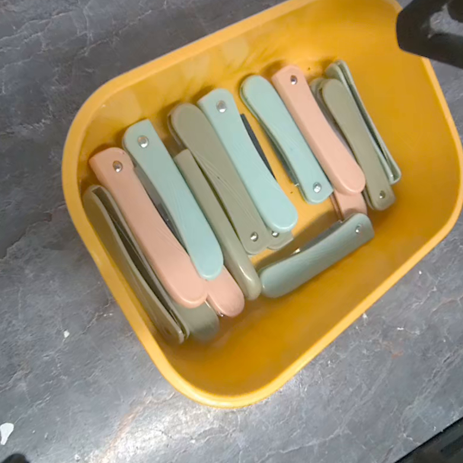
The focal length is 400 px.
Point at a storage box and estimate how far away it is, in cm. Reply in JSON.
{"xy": [336, 22], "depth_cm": 27.3}
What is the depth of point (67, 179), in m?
0.17
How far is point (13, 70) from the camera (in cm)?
22.6
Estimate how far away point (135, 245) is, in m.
0.22
